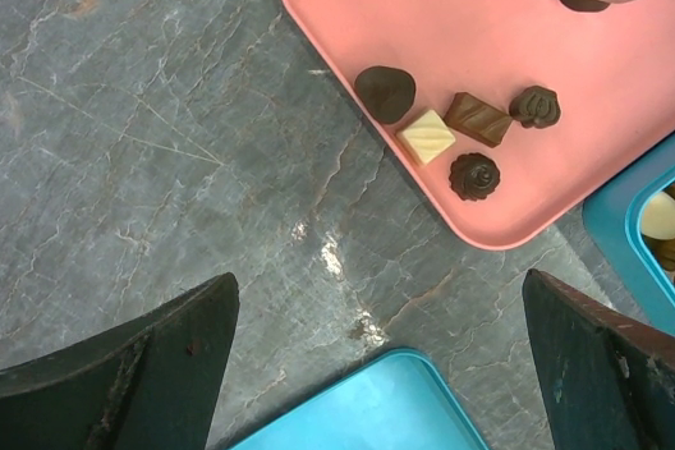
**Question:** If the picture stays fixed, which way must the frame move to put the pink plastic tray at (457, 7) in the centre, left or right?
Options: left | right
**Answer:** right

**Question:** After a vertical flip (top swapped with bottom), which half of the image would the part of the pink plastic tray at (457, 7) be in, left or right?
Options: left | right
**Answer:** right

